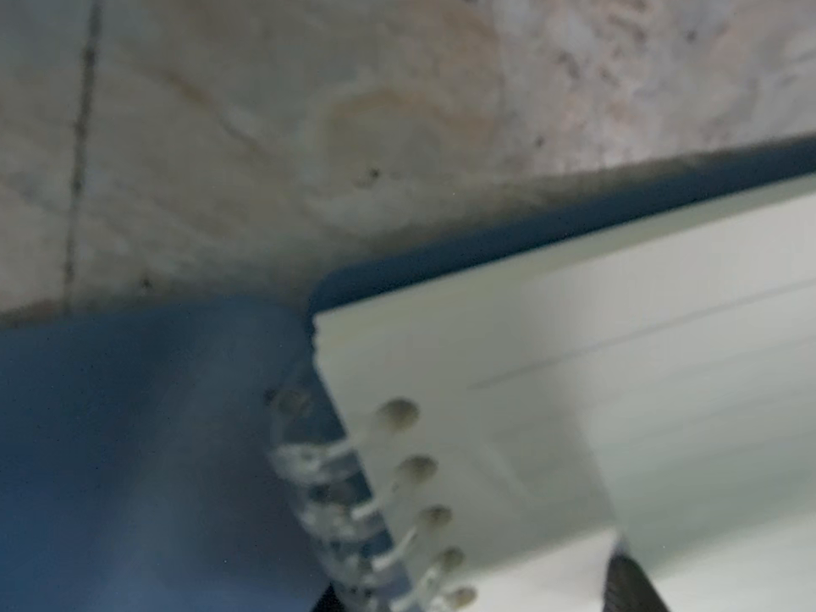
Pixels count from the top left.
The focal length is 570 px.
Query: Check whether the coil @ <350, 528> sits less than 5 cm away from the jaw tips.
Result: Yep
